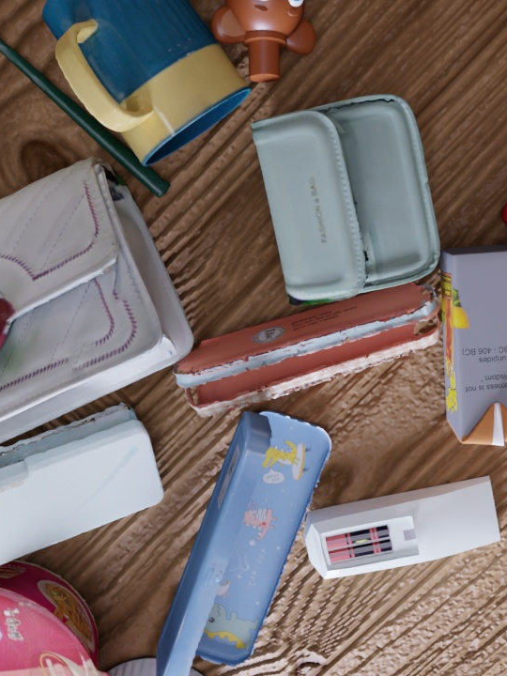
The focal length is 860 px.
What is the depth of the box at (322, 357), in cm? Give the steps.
Edge pixels: (178, 385), (439, 308)
Actual span ≈ 18.5 cm
Apparent span = √((439 − 178)² + (385 − 308)²) = 272 px
Distance = focal length × actual span / apparent span = 860 × 18.5 / 272 = 58.5 cm
